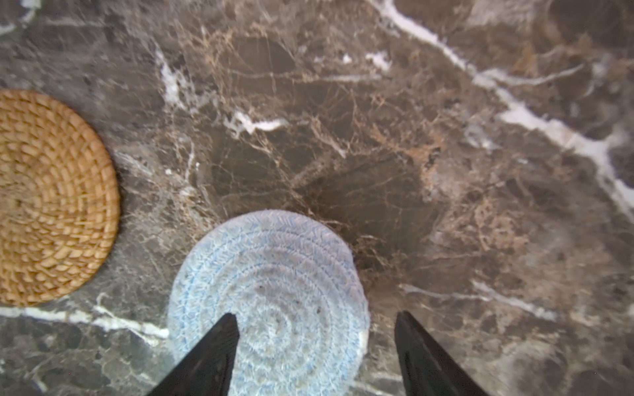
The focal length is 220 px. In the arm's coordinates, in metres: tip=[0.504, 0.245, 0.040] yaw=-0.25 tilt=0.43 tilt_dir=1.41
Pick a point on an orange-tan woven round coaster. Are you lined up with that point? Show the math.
Orange-tan woven round coaster: at (58, 180)
Going straight down, the gripper lands at: (314, 302)
Offset right in the image ≈ -0.134 m
Offset up in the image ≈ 0.059 m
Image right, in the arm's axes = (cos(yaw), sin(yaw)) = (cos(-0.25), sin(-0.25)) = (0.969, -0.247)
Image up, in the arm's axes = (-sin(yaw), cos(yaw)) = (0.247, 0.969)
Move = offset right * image right + offset up * image up = -0.134 * (0.969, -0.247) + 0.059 * (0.247, 0.969) = (-0.115, 0.090) m
New position = tip + move = (0.504, 0.245) + (-0.115, 0.090) = (0.389, 0.335) m
Distance to move = sqrt((-0.115)^2 + 0.090^2) = 0.146 m
Lined up (within 0.02 m)? 0.146 >= 0.02, so no
